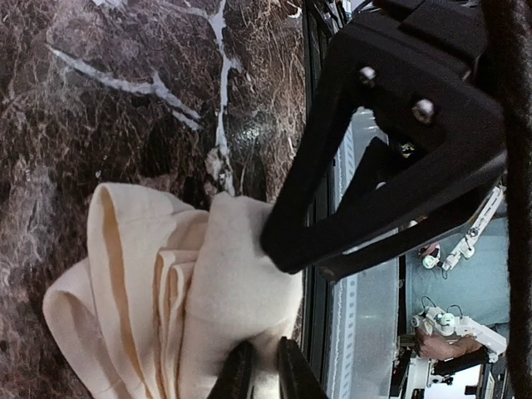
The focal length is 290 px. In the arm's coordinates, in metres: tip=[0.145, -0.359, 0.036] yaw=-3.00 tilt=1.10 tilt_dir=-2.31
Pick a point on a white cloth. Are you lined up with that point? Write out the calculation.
White cloth: pixel (172, 274)
Going straight down, the gripper lands at: (207, 338)
Offset right in the picture: about -0.027 m
Offset up in the picture: about 0.029 m
Picture right, in the arm's axes = (cos(yaw), sin(yaw)) = (cos(-3.00), sin(-3.00)) = (-0.990, -0.141)
Picture up, in the arm's axes = (-sin(yaw), cos(yaw)) = (0.141, -0.990)
Move = offset right * picture right + offset up * picture up = -0.027 * (-0.990, -0.141) + 0.029 * (0.141, -0.990) = (0.031, -0.025) m
Goal = tip + move = (0.145, -0.359) + (0.031, -0.025) = (0.176, -0.384) m
Distance to move = sqrt(0.031^2 + (-0.025)^2) = 0.040 m
Lined up (within 0.02 m)? 0.040 >= 0.02, so no
